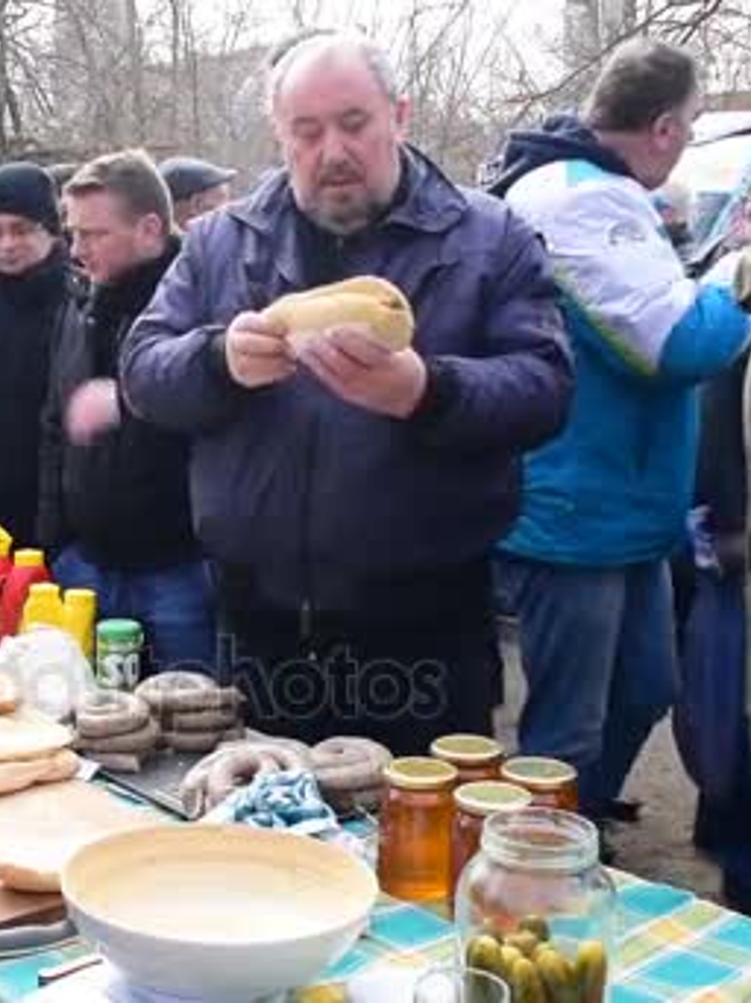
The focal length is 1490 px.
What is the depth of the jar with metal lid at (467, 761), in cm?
185.4
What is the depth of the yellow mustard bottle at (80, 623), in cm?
284.2
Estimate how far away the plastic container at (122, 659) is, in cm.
265.2
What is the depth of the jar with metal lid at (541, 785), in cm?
177.7
